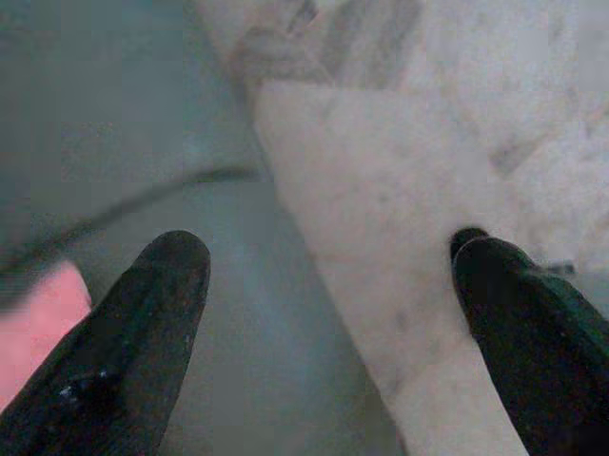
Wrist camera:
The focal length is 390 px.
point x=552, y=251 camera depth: 24.1 inches
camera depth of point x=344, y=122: 26.5 inches
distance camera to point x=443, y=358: 26.2 inches
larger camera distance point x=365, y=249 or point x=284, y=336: point x=365, y=249
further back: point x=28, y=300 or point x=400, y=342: point x=400, y=342
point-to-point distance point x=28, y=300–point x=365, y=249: 19.8 inches
